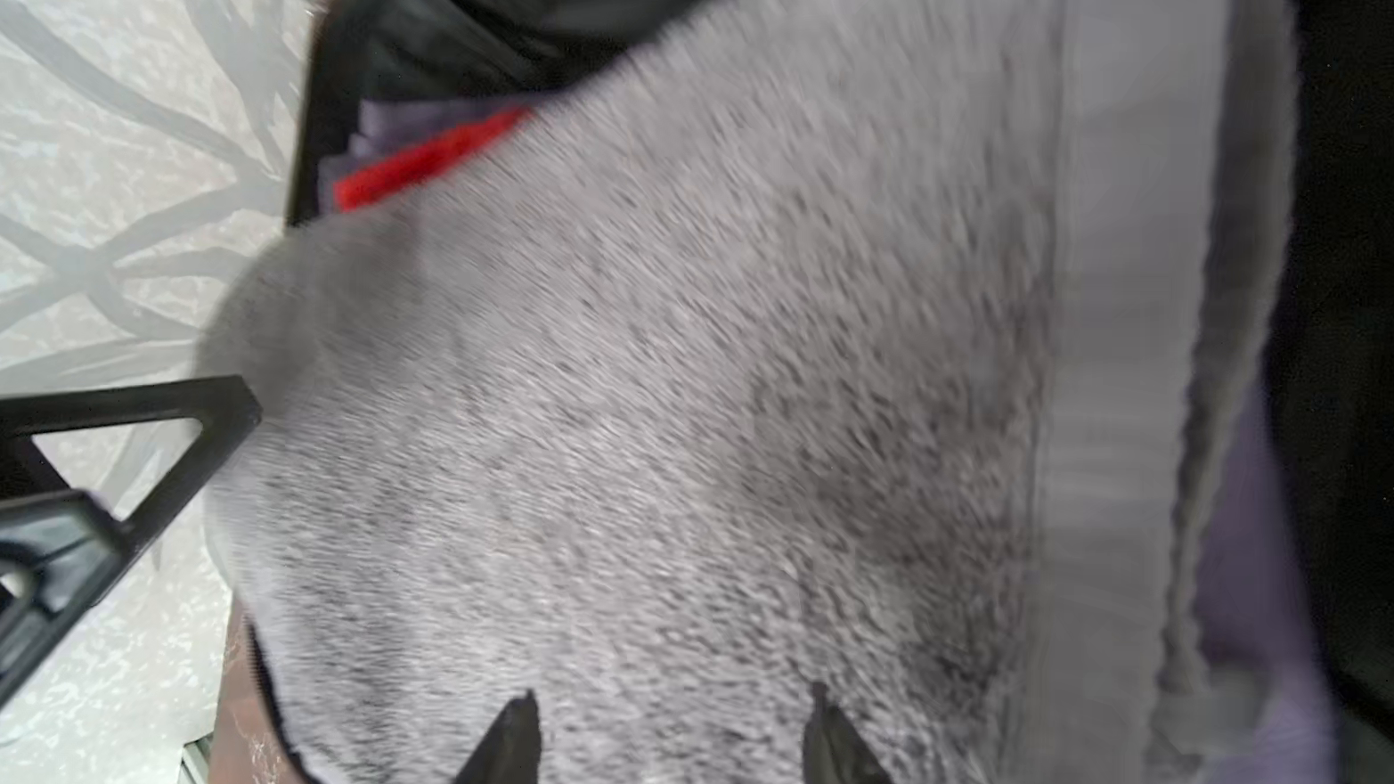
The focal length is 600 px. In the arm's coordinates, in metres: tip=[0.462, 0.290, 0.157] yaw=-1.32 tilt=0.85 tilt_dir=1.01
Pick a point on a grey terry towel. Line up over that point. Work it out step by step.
Grey terry towel: at (764, 394)
Going straight down, the gripper lands at: (776, 656)
Offset right in the image ≈ -0.003 m
Offset up in the image ≈ 0.052 m
Image right, in the arm's axes = (cos(yaw), sin(yaw)) = (cos(-1.32), sin(-1.32)) = (0.248, -0.969)
Image up, in the arm's axes = (-sin(yaw), cos(yaw)) = (0.969, 0.248)
Move = offset right × image right + offset up × image up = -0.003 × (0.248, -0.969) + 0.052 × (0.969, 0.248) = (0.050, 0.016) m
New position = tip + move = (0.462, 0.290) + (0.050, 0.016) = (0.512, 0.306) m
Distance to move = √(0.050² + 0.016²) = 0.052 m
Lined up to begin with (within 0.02 m)? 0.052 ≥ 0.02, so no
